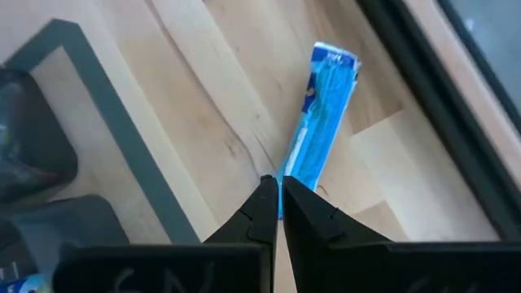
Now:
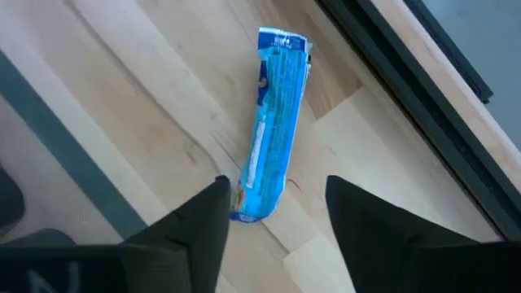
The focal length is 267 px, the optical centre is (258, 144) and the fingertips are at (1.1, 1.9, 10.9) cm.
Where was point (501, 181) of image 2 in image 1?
out of view
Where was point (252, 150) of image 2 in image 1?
[291, 153]
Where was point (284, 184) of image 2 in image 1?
[315, 188]
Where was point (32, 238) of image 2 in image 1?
[80, 199]
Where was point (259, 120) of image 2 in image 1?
[302, 125]
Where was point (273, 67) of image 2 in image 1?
[323, 80]
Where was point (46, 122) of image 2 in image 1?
[110, 101]
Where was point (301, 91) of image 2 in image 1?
[345, 105]
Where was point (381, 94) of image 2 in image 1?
[420, 118]
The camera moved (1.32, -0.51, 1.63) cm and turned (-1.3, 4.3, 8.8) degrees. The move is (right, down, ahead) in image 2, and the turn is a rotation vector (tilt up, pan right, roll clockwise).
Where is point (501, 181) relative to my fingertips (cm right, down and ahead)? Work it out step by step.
Same point in image 1: out of view, so can't triangulate
Depth ≈ 16.5 cm
Right of the camera ≈ 15.2 cm
Down from the camera ≈ 2.3 cm
Offset = (right, down, depth) - fingertips = (15.2, 2.3, 16.5) - (1.1, 1.9, 10.9) = (14.1, 0.4, 5.6) cm
Between the fingers? no
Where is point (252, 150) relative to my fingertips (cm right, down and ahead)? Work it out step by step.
Same point in image 1: (291, 153)
Lens distortion: small
With the camera's turn undone = (291, 153) rotated by (1.3, -4.3, -8.8) degrees = (271, 143)
Parallax in x = 271 - 252 = 19 px
Pixels from centre = 271 - 258 = 13 px
Depth = (focal length × move right - pixels from centre × move ahead) / parallax = (267 × 1.32 - 13 × 1.63) / 19 = (352.44 - 21.19) / 19 = 331.25 / 19 = 17.4 cm
Right of the camera = (x - centre x) × depth / focal length = (252 - 258) × 17.4 / 267 = -0.4 cm
Down from the camera = (y - centre y) × depth / focal length = (150 - 144) × 17.4 / 267 = 0.4 cm
Offset = (right, down, depth) - fingertips = (-0.4, 0.4, 17.4) - (1.1, 1.9, 10.9) = (-1.5, -1.5, 6.5) cm
Between the fingers? no
